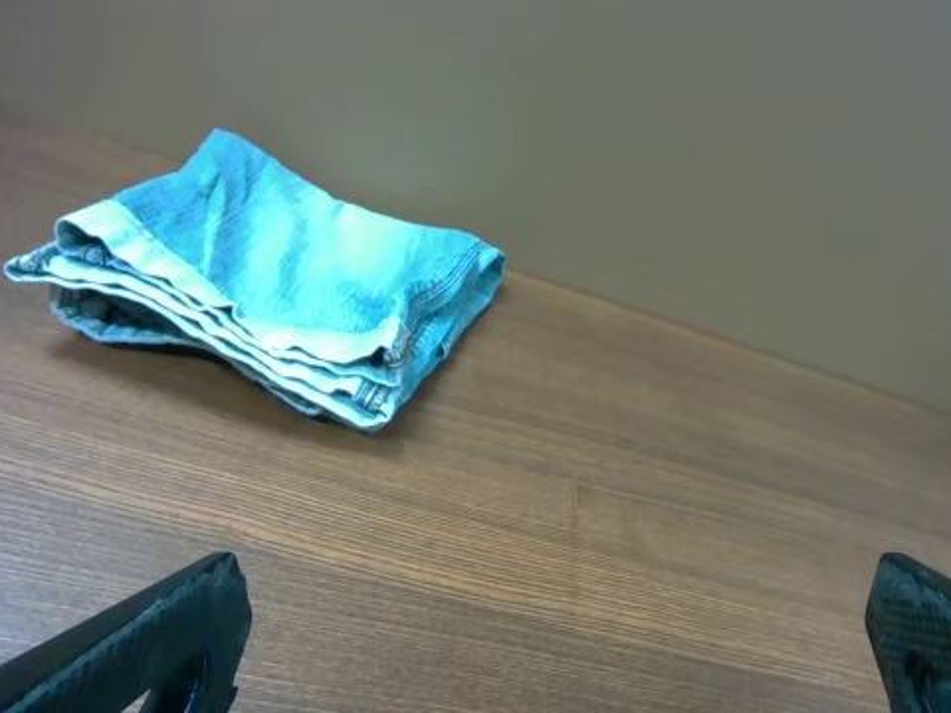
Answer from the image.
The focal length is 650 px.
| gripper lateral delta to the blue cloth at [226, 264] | 21 cm left |
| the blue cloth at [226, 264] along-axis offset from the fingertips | 30 cm |
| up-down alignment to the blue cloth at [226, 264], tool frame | 5 cm down |
